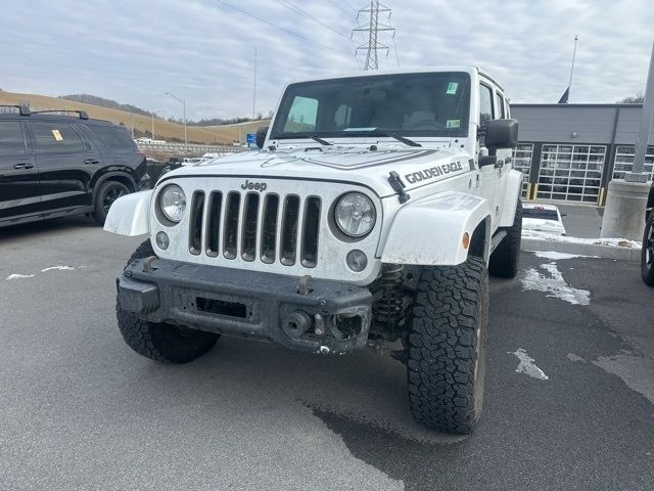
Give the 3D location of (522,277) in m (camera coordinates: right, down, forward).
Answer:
(2.31, 0.38, 6.01)

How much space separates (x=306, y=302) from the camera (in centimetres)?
229

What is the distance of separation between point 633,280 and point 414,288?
4576 millimetres

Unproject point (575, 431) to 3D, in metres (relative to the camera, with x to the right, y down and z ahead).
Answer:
(1.36, 1.01, 2.78)

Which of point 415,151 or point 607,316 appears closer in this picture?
point 415,151

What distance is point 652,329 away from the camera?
4.43 m

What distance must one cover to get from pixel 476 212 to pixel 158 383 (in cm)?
222

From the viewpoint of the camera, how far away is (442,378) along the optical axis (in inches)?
96.4

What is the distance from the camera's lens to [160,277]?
8.59 ft

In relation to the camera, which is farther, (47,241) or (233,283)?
(47,241)

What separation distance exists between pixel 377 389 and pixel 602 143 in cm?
2708

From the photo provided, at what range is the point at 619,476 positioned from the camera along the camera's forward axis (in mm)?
2410

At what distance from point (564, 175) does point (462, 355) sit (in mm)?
28180

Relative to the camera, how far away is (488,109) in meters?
4.32

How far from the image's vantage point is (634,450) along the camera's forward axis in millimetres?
2605

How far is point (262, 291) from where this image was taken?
238 cm

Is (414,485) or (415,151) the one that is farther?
(415,151)

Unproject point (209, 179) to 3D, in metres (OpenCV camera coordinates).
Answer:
(-0.64, -0.36, 2.77)

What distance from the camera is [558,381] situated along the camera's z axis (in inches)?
133

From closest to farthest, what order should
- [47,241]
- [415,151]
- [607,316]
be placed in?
[415,151] < [607,316] < [47,241]

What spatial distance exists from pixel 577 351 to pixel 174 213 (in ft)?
10.3

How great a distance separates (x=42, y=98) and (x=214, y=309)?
90963 millimetres

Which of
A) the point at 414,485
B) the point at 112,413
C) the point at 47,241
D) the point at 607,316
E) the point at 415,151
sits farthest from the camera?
the point at 47,241
